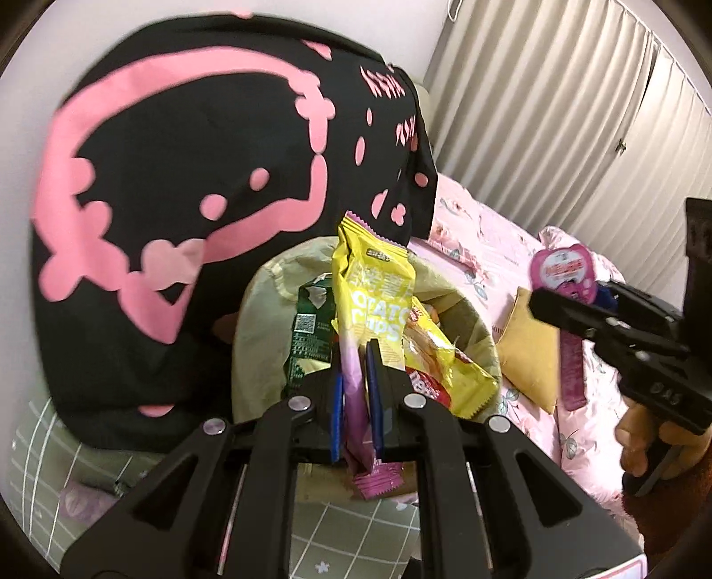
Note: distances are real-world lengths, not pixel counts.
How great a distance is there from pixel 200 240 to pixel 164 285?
4.4 centimetres

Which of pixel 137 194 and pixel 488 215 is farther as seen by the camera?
pixel 488 215

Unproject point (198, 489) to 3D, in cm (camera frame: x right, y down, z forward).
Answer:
(-3.5, 4.6, 4.2)

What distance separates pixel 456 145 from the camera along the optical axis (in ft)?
5.413

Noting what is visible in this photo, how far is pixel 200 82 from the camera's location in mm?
142

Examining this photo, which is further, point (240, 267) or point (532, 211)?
point (532, 211)

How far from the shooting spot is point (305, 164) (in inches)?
9.73

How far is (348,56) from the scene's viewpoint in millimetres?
362

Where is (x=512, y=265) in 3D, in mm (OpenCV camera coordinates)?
(740, -95, 1119)

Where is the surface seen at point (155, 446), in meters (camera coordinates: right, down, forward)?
(-0.162, 0.132, 0.150)

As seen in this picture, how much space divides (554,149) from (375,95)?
1.733m

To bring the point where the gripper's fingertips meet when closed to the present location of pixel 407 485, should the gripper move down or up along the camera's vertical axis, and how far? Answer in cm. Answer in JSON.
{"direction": "down", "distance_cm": 8.9}

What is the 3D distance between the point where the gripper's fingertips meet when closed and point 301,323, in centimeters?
8.6

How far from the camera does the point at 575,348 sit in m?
0.112

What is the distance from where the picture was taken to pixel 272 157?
0.206 m

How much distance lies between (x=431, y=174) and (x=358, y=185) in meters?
0.550

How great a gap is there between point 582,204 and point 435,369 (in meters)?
2.163

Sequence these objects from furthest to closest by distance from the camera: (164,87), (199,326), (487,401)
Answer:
(199,326) > (487,401) > (164,87)

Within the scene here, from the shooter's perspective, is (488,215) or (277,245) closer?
(277,245)

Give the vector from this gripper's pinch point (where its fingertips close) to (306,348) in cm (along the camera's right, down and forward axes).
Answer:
(-3.3, 0.9, 5.8)

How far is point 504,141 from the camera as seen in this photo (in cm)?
147.6

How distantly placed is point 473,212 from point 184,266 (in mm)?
1317

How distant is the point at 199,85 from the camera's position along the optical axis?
0.142 metres

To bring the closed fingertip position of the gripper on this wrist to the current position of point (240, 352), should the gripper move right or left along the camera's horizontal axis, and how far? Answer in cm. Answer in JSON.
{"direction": "left", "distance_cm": 7.2}

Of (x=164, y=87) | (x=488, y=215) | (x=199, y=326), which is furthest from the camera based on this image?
(x=488, y=215)

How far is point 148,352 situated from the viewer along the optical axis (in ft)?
0.530

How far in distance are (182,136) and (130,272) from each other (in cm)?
10.4
